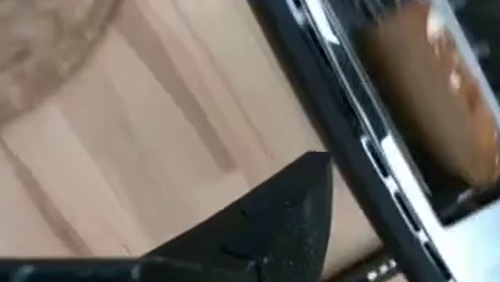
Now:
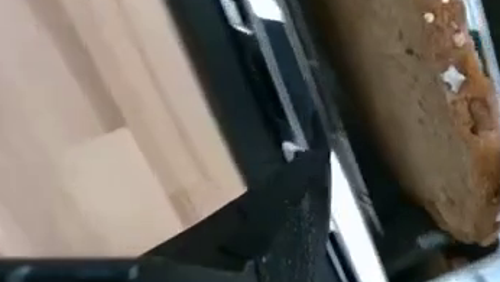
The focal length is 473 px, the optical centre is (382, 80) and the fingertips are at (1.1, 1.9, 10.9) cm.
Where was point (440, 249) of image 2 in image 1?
[472, 200]
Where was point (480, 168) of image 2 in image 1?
[479, 131]
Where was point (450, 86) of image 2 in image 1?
[454, 86]
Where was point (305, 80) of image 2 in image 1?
[370, 98]
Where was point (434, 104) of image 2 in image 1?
[446, 98]
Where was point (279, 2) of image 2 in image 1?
[347, 53]
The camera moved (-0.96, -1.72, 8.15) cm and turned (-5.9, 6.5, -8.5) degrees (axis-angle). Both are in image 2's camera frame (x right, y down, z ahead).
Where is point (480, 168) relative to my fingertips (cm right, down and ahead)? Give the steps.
In image 1: (479, 131)
Lens distortion: small
With the camera's turn undone = (479, 131) rotated by (5.9, -6.5, 8.5) degrees = (419, 91)
Shift in y = 91 − 168 = -77 px
Pixels from centre = 91 − 80 = 11 px
Depth = (focal length × move down − pixels from centre × move ahead) ÷ shift = (473 × (-1.72) − 11 × 8.15) ÷ (-77) = (-813.56 − 89.65) ÷ (-77) = -903.21 ÷ (-77) = 11.7 cm
Right of the camera = (x − centre x) × depth ÷ focal length = (480 − 382) × 11.7 ÷ 473 = 2.4 cm
Down from the camera = (y − centre y) × depth ÷ focal length = (168 − 80) × 11.7 ÷ 473 = 2.2 cm
Offset = (right, down, depth) − fingertips = (2.4, 2.2, 11.7) − (1.1, 1.9, 10.9) = (1.3, 0.3, 0.8) cm
Would closing now pinch that exact spot? maybe
